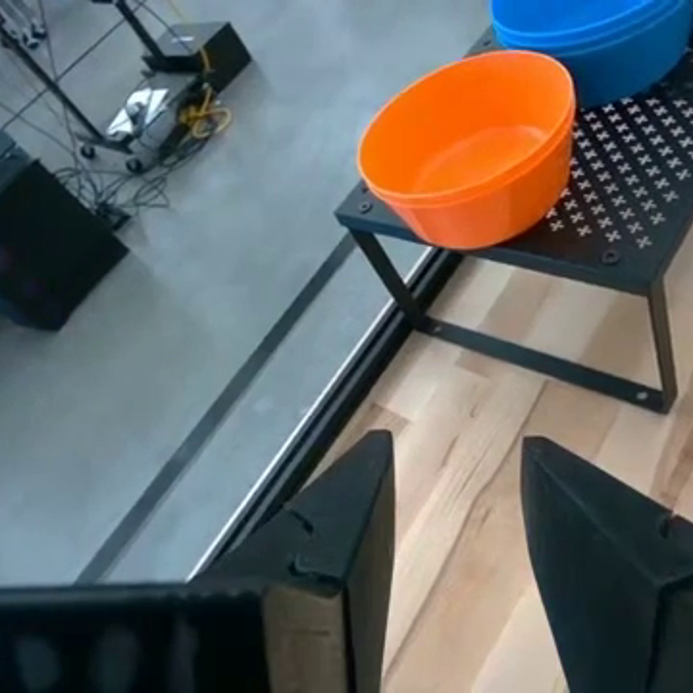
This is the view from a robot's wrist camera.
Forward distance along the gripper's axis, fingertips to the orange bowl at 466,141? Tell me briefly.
Roughly 0.306 meters.
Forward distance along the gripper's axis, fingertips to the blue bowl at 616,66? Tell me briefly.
Roughly 0.281 meters.
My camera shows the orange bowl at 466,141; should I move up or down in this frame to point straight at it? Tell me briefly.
Go up.
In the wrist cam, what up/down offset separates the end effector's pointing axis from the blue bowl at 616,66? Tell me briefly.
Shift 0.087 meters up to line up.
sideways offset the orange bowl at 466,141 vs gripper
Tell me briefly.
That's 0.026 meters to the right.
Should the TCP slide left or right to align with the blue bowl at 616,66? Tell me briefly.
I'd say right.
